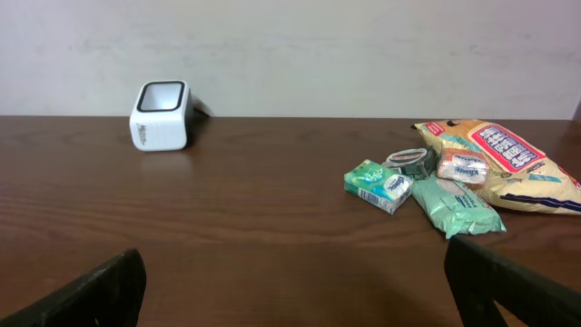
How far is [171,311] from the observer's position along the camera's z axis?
256 mm

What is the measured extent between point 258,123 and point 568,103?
2.001 ft

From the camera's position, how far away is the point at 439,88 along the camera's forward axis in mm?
563

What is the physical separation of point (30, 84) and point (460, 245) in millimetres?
777

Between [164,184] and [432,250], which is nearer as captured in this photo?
[432,250]

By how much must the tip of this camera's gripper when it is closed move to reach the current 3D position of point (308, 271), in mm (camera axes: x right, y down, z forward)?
(20, 73, 196)

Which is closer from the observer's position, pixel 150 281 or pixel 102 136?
pixel 150 281

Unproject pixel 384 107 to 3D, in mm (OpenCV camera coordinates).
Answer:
(193, -109, 587)

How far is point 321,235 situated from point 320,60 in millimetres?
340

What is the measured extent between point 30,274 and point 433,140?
52.4 cm

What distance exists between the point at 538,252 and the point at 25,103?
891mm

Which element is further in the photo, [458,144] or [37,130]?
[37,130]

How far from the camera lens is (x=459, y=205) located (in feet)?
1.075

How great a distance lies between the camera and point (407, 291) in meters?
0.271

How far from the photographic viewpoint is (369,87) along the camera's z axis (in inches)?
22.27

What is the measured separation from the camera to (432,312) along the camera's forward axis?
0.831ft

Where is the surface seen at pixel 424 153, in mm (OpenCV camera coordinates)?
(186, -11, 401)

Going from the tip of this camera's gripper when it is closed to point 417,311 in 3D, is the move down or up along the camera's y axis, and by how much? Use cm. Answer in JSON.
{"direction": "down", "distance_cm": 9.5}

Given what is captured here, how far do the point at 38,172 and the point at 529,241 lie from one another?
2.160ft

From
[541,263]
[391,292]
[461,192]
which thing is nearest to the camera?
[391,292]

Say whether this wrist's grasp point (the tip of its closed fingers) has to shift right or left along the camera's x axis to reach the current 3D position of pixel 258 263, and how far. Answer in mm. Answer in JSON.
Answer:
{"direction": "left", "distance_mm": 30}

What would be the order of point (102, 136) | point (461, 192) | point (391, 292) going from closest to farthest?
1. point (391, 292)
2. point (461, 192)
3. point (102, 136)

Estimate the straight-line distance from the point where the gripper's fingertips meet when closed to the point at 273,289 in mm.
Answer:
199

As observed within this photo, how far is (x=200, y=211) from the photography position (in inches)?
14.44

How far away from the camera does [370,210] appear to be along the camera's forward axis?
1.204 ft

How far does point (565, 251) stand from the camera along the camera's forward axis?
1.008ft

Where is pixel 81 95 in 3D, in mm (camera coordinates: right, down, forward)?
(-419, -135, 592)
